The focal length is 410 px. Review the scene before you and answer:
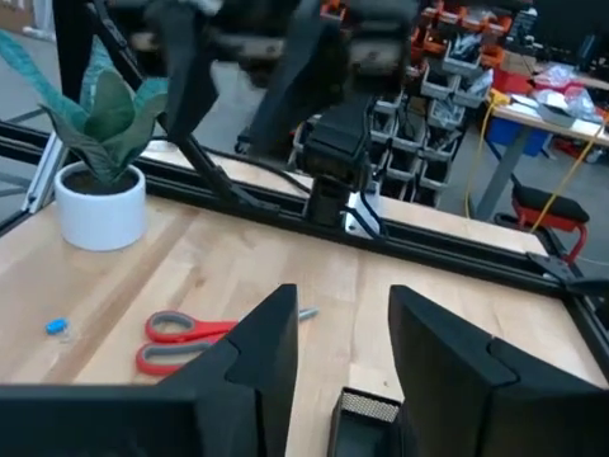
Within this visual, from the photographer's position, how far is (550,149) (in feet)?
13.87

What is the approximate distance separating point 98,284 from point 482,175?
305.0 centimetres

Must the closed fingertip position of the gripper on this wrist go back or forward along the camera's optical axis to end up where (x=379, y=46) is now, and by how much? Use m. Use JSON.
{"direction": "forward", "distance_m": 0.113}

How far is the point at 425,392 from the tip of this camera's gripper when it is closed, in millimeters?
35

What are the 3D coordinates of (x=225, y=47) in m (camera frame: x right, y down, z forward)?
(-0.049, -0.111, 0.250)

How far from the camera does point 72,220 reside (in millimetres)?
458

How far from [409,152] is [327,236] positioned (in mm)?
1658

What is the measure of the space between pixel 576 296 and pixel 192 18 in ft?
1.95

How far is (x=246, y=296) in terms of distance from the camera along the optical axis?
0.47 meters

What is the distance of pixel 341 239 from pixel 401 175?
65.87 inches

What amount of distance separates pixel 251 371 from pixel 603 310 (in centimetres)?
67.2

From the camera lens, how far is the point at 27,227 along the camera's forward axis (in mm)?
486

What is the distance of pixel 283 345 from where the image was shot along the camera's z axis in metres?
0.07

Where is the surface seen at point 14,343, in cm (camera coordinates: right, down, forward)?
(-25.8, 10.2, 35.7)

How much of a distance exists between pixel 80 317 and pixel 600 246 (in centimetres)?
312.2

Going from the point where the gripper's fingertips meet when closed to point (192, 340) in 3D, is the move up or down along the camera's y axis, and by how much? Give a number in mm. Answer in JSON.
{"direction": "down", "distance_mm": 88}

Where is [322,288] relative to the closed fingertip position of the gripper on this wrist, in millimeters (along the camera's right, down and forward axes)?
(13, 55, 393)

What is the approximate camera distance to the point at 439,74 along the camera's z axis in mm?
1913

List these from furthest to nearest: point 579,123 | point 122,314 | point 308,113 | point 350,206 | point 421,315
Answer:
point 579,123 → point 350,206 → point 122,314 → point 308,113 → point 421,315

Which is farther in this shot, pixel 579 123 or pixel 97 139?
pixel 579 123

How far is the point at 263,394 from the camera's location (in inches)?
2.33

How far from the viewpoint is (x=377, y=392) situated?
1.284 ft

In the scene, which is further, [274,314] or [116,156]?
[116,156]

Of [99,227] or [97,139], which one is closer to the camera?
[97,139]

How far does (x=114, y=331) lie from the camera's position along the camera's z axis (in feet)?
1.27

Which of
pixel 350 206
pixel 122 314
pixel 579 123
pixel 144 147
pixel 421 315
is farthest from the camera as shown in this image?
pixel 579 123

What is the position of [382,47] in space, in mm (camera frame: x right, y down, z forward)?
(43, -99, 223)
